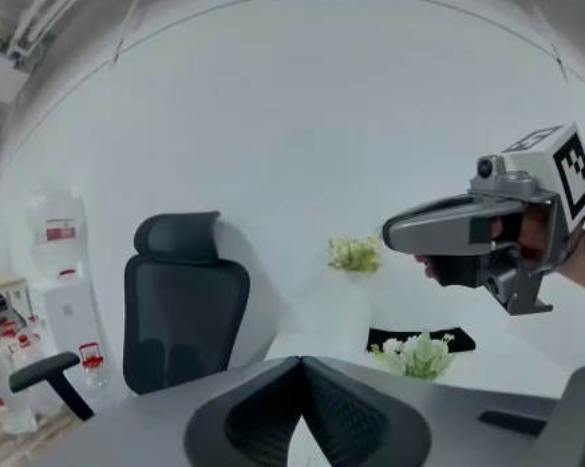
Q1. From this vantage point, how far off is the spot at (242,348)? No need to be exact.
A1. 69 centimetres

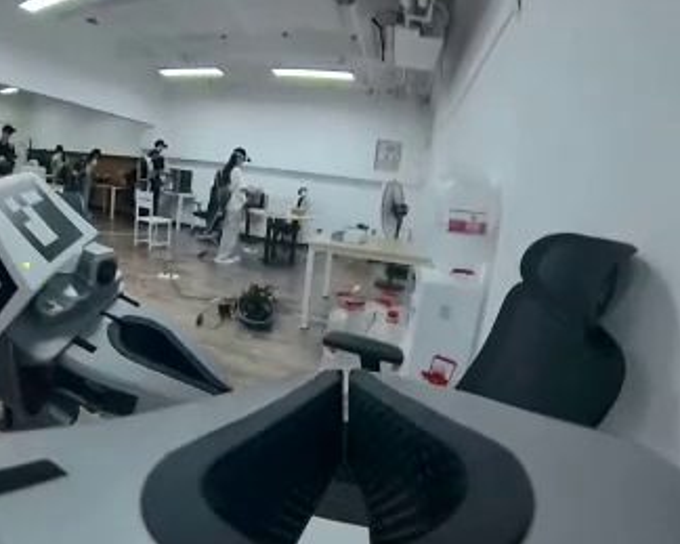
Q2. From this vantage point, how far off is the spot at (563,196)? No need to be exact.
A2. 75 centimetres

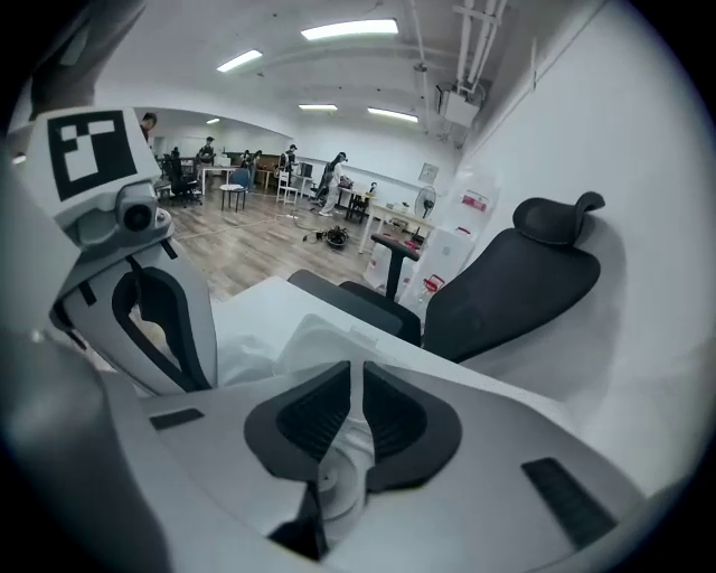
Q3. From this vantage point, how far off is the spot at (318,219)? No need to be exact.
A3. 372 centimetres

